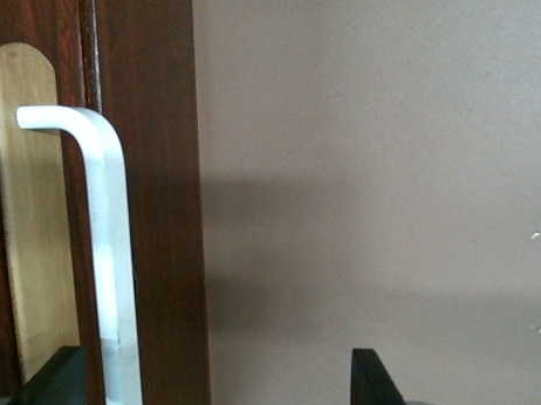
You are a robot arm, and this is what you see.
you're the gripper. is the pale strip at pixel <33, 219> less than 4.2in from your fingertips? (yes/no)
yes

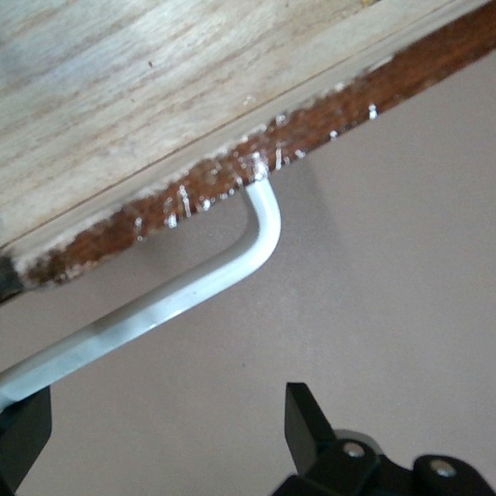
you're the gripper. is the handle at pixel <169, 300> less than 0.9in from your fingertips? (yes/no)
no

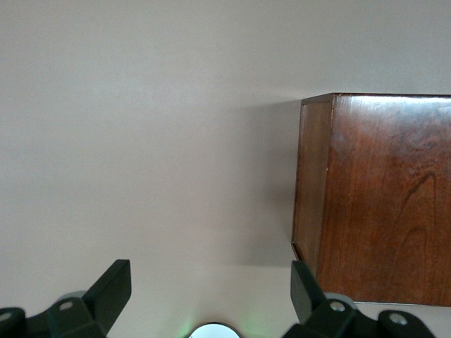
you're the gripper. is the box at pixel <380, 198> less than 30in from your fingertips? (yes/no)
yes

